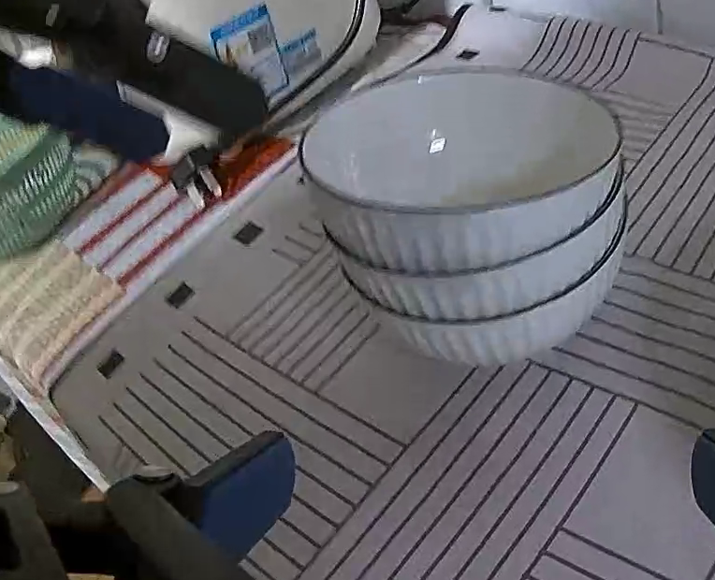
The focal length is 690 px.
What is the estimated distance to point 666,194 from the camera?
34.4 centimetres

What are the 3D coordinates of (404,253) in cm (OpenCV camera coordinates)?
(1.5, -1.2, 23.0)

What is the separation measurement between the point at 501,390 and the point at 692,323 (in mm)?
89

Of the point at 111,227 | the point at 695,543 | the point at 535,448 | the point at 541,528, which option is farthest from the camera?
the point at 111,227

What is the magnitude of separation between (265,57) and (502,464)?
12.61 inches

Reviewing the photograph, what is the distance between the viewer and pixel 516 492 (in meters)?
0.26

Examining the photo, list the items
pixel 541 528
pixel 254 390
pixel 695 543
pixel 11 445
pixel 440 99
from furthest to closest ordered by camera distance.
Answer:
pixel 11 445 → pixel 254 390 → pixel 440 99 → pixel 541 528 → pixel 695 543

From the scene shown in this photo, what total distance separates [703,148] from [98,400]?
0.37 m

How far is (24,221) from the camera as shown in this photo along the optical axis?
47.2 centimetres

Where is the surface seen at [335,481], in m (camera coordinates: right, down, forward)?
(-0.011, 0.079, 0.285)

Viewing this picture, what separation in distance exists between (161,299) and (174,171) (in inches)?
4.36

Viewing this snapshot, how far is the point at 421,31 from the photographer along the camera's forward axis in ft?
1.85

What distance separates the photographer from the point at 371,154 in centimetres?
29.0

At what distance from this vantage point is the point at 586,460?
0.25 metres

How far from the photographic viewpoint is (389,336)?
333mm

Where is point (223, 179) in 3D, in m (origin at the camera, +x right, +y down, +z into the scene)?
(-0.095, -0.076, 0.482)

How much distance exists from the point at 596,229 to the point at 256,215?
0.838 feet

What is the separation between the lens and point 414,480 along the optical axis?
0.897ft

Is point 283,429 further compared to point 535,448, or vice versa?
point 283,429

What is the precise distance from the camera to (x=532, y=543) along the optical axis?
0.24m

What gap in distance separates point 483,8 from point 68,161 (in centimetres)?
34.8

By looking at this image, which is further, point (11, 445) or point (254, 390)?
point (11, 445)

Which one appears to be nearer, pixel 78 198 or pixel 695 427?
pixel 695 427
